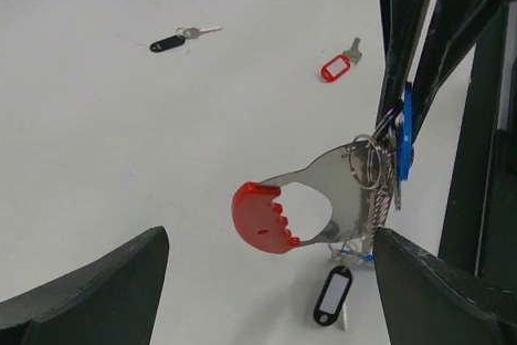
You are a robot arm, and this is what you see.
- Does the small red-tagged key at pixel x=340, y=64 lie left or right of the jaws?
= right
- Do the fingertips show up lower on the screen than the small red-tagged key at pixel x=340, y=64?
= yes
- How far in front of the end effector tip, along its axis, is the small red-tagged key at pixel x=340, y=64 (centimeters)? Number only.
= 37.0
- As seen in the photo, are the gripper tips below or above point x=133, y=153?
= below
